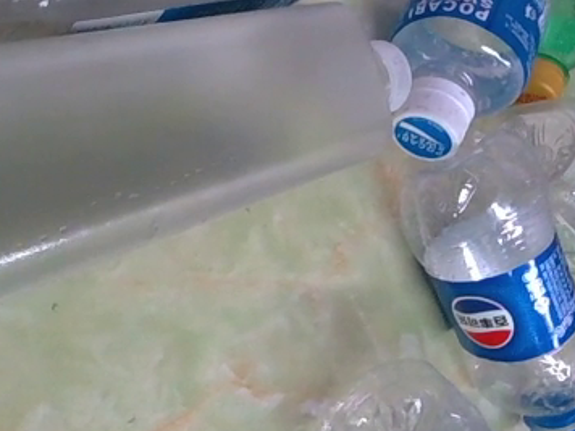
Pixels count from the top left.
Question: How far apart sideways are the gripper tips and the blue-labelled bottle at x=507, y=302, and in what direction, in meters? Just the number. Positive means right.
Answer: +0.091

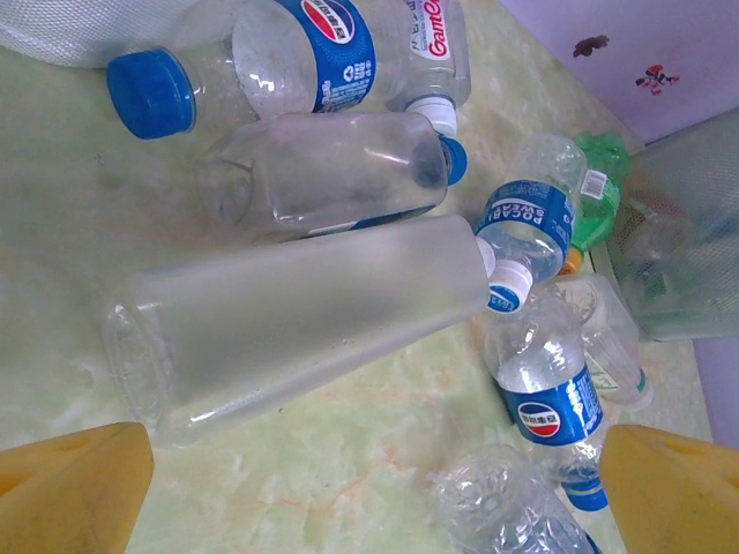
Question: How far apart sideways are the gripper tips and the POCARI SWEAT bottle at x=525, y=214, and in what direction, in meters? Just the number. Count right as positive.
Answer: +0.096

